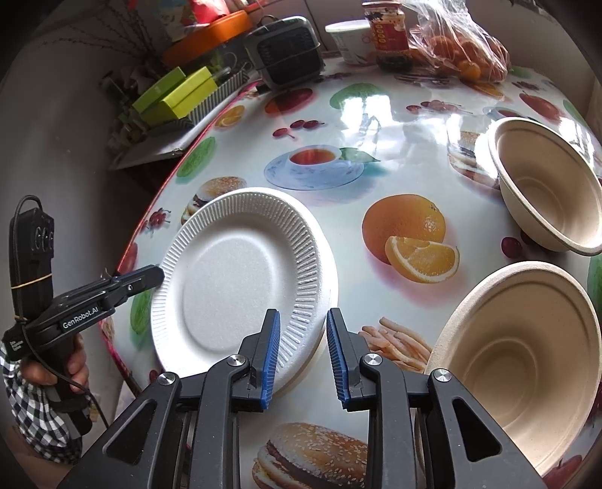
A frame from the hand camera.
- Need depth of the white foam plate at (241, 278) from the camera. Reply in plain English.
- Somewhere near 17.1 centimeters.
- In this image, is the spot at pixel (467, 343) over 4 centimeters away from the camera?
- Yes
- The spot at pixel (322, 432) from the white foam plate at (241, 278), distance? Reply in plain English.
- My estimate is 12.5 centimeters.
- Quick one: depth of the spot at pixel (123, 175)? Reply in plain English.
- Roughly 82.1 centimeters from the viewpoint.
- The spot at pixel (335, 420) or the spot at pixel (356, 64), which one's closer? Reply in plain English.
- Pretty sure it's the spot at pixel (335, 420).
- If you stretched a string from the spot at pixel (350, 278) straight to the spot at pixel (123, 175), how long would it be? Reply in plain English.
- Around 117.6 centimeters.
